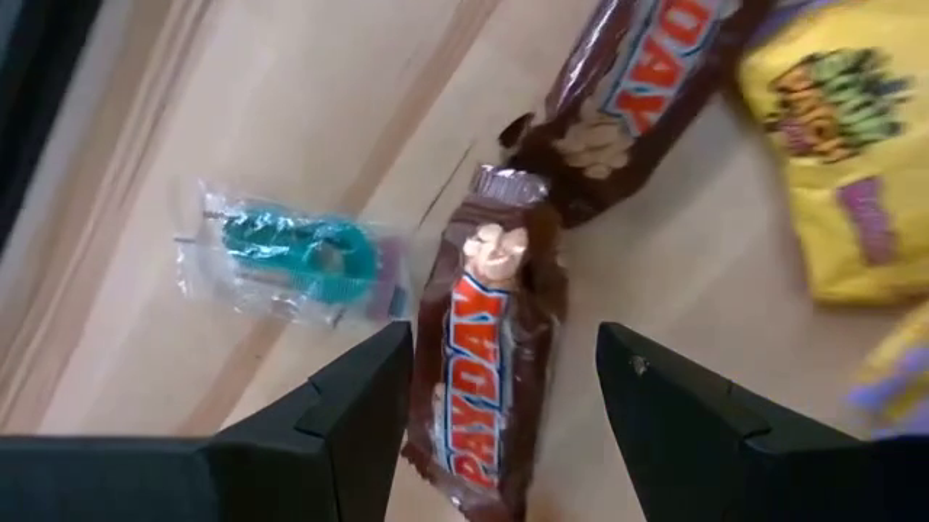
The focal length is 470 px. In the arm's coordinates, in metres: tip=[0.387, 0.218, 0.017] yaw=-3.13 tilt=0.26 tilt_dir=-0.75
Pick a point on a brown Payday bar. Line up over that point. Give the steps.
Brown Payday bar: pixel (486, 363)
Going straight down, the gripper lands at: (511, 346)
Error right in the image ~ -0.004 m
Error up in the image ~ 0.000 m
Image right, in the arm's axes = (cos(yaw), sin(yaw)) = (cos(-3.13), sin(-3.13)) = (-1.000, -0.012)
Image up, in the arm's axes = (-sin(yaw), cos(yaw)) = (0.012, -1.000)
Move = error right * image right + error up * image up = -0.004 * (-1.000, -0.012) + 0.000 * (0.012, -1.000) = (0.004, 0.000) m
New position = tip + move = (0.387, 0.218) + (0.004, 0.000) = (0.391, 0.218) m
Length of the move = sqrt(0.004**2 + 0.000**2) = 0.004 m
Lined up already (within 0.02 m)? 0.004 < 0.02, so yes
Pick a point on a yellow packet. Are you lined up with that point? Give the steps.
Yellow packet: pixel (849, 145)
Going straight down, the gripper lands at: (511, 346)
Error right in the image ~ 0.067 m
Error up in the image ~ 0.045 m
Image right, in the arm's axes = (cos(yaw), sin(yaw)) = (cos(-3.13), sin(-3.13)) = (-1.000, -0.012)
Image up, in the arm's axes = (-sin(yaw), cos(yaw)) = (0.012, -1.000)
Move = error right * image right + error up * image up = 0.067 * (-1.000, -0.012) + 0.045 * (0.012, -1.000) = (-0.066, -0.046) m
New position = tip + move = (0.387, 0.218) + (-0.066, -0.046) = (0.321, 0.172) m
Length of the move = sqrt((-0.066)**2 + (-0.046)**2) = 0.080 m
Lined up (within 0.02 m)? 0.080 >= 0.02, so no
